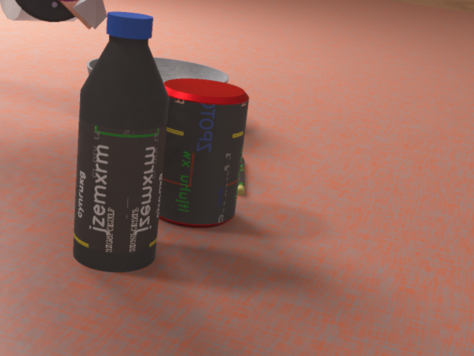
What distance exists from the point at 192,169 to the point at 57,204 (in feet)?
0.41

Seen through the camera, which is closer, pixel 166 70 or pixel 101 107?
pixel 101 107

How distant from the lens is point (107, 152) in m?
0.47

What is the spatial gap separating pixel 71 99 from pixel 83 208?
1.597ft

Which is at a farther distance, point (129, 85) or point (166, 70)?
point (166, 70)

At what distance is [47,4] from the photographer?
2.174ft

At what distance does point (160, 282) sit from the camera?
0.49 meters

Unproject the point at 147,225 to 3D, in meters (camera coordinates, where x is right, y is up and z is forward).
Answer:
(-0.062, -0.033, 0.495)

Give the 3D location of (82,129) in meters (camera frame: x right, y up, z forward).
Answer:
(-0.103, 0.032, 0.473)

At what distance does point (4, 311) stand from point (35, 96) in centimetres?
55.4

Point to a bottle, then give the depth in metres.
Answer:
[121,151], 0.466 metres

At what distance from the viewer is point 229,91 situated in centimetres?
57.5

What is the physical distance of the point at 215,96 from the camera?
1.815ft

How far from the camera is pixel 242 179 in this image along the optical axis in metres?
0.69

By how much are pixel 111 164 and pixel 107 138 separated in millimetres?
18

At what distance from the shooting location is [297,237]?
1.934 feet

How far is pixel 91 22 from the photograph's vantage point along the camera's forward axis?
2.155 ft
